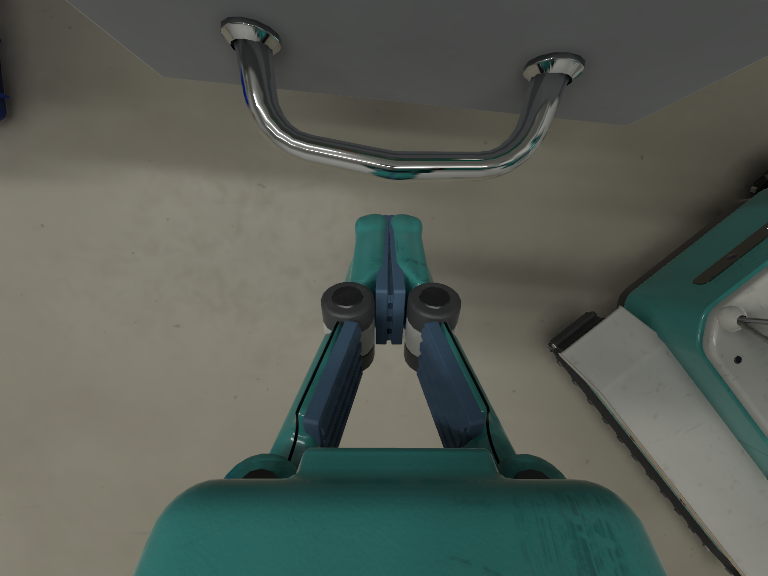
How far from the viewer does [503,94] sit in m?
0.16

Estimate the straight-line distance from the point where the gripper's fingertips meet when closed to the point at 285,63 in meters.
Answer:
0.09

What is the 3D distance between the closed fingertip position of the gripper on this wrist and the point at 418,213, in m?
0.47

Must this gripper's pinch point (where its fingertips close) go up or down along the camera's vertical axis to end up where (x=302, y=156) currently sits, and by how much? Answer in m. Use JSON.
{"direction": "up", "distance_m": 0.038}

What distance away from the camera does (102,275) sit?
593mm

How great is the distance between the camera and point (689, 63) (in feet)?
0.41

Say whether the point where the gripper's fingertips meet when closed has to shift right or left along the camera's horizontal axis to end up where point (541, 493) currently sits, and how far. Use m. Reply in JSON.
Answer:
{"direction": "right", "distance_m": 0.021}

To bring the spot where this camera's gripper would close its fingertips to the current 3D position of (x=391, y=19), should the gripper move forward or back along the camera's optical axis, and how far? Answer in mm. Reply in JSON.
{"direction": "back", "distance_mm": 21}

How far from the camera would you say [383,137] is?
576 millimetres

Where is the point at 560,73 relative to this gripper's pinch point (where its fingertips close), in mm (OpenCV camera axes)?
(60, -65, -7)

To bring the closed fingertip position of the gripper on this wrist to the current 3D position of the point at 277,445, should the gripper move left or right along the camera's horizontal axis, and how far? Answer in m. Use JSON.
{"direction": "left", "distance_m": 0.024}

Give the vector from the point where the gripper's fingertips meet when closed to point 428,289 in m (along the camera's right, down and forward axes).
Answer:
(0.011, 0.010, -0.032)

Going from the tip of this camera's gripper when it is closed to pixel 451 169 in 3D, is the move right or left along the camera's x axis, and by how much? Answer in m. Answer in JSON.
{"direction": "right", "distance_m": 0.023}

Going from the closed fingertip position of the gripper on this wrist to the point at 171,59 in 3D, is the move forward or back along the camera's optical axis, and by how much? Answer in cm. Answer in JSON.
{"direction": "forward", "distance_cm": 2.1}

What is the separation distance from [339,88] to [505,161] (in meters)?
0.09

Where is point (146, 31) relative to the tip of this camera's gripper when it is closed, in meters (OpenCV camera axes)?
(-0.090, -0.086, 0.000)

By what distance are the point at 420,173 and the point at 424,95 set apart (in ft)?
0.19

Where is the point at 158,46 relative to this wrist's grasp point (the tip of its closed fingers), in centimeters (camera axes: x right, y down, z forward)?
(-9.2, -8.7, 1.1)

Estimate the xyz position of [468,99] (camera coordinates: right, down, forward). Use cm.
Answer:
(3.9, -8.6, 16.8)

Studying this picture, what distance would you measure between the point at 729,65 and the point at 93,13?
0.715 feet
